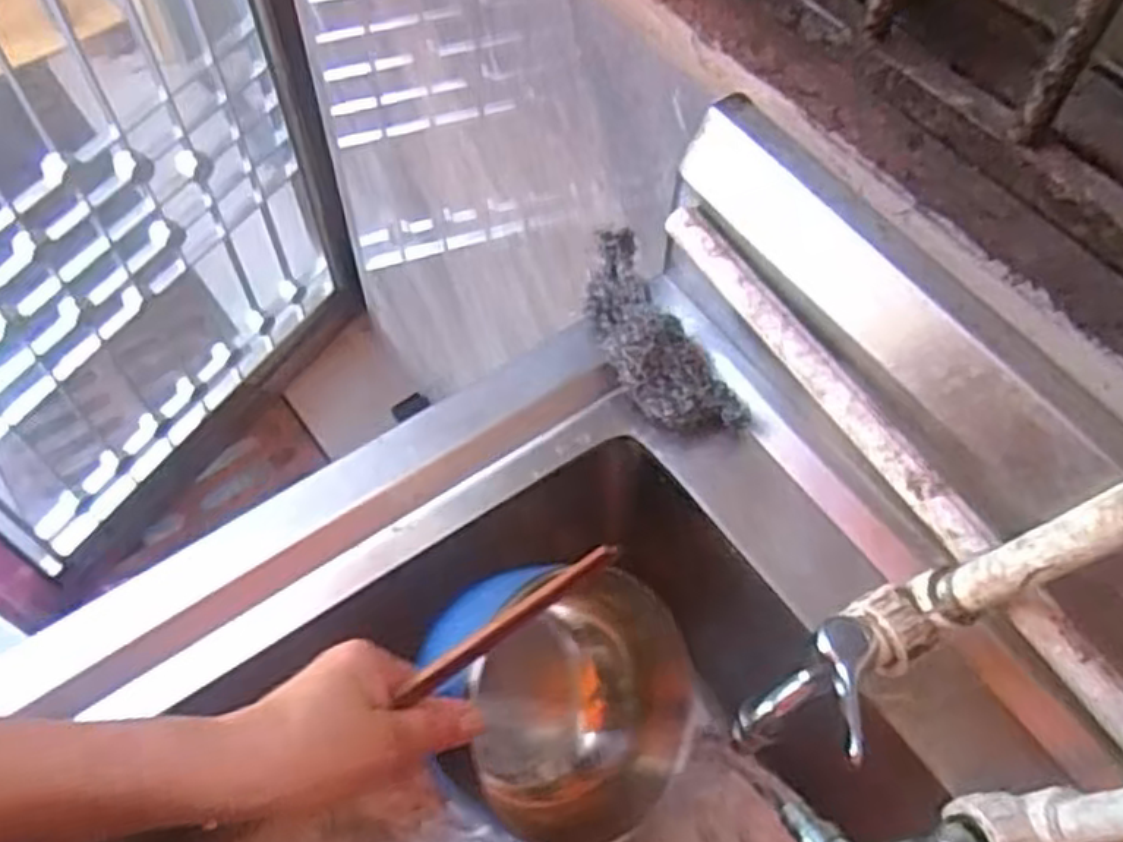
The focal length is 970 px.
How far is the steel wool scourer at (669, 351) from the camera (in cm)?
57.8
